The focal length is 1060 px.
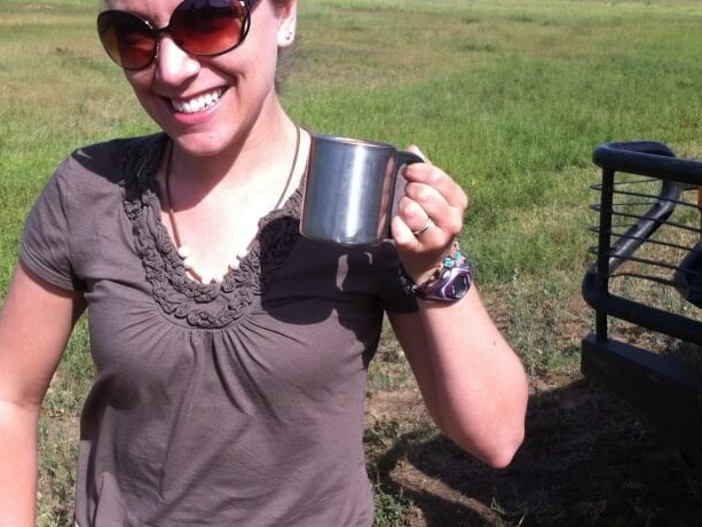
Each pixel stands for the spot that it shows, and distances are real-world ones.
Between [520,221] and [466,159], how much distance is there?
8.55 feet

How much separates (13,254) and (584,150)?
6.33 metres

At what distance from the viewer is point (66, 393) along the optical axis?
447 cm

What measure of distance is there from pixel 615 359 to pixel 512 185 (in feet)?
20.8

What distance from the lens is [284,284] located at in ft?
4.83

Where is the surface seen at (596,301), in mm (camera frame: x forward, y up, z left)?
(3092, -110, -698)

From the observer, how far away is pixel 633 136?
12.0 meters

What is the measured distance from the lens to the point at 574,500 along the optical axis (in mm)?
3614

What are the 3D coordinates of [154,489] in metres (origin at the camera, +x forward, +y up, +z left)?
(1.52, -0.33, 0.28)

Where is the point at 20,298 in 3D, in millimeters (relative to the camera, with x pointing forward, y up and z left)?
(1568, -52, 497)

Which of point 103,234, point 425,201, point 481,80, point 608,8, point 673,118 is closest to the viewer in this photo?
point 425,201

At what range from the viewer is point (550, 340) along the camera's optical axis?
4991 millimetres

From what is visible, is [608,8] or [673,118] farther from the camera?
[608,8]

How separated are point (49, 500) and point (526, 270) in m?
3.53

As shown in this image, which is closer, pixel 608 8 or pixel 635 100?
pixel 635 100

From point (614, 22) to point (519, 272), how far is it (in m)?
34.3

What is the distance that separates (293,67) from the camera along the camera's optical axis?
5.61ft

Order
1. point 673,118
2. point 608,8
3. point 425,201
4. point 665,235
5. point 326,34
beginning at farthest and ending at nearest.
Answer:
point 608,8 → point 326,34 → point 673,118 → point 665,235 → point 425,201

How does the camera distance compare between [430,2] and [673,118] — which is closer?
[673,118]

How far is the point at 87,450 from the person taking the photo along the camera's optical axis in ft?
5.35

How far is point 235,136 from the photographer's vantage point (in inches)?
57.7

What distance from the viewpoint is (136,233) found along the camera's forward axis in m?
1.52

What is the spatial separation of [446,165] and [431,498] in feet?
21.7
